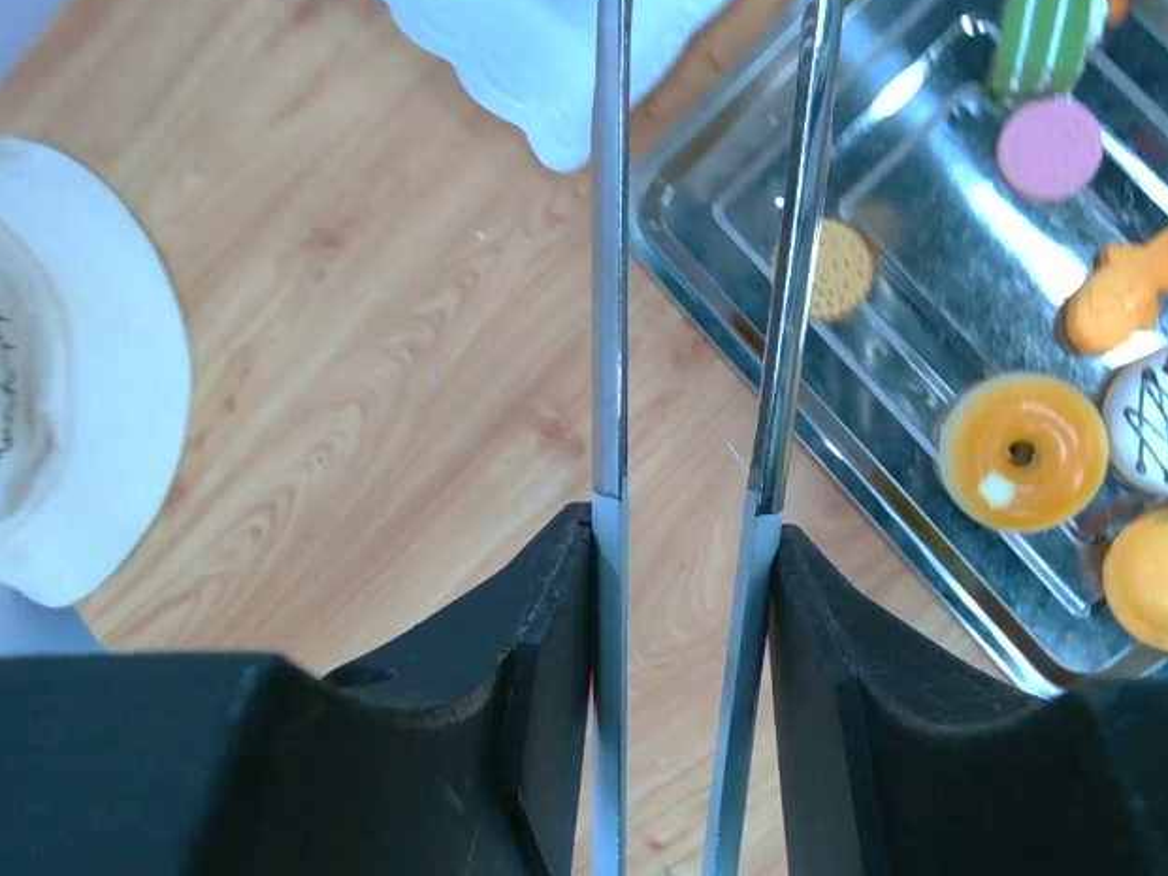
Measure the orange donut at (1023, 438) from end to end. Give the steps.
Actual span ≈ 6.9 cm
Edge pixels: (941, 457), (1107, 447)
Span in the image = √((1107 − 941)² + (457 − 447)²) = 166 px
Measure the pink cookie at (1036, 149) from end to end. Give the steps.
Actual span ≈ 4.6 cm
Edge pixels: (997, 149), (1103, 149)
Span in the image = 1103 − 997 = 106 px
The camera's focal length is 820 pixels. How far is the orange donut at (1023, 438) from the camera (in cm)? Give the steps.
Depth = focal length × actual span / span in the image = 820 × 6.9 / 166 = 34.1 cm
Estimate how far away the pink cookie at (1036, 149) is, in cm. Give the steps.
Depth = focal length × actual span / span in the image = 820 × 4.6 / 106 = 35.6 cm
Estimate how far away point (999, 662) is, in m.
0.380
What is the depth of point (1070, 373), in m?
0.372
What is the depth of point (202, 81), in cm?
47.8
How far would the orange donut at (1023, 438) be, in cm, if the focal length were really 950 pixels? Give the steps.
Depth = focal length × actual span / span in the image = 950 × 6.9 / 166 = 39.5 cm
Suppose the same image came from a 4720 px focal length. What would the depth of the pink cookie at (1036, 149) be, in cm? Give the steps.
Depth = focal length × actual span / span in the image = 4720 × 4.6 / 106 = 204.8 cm
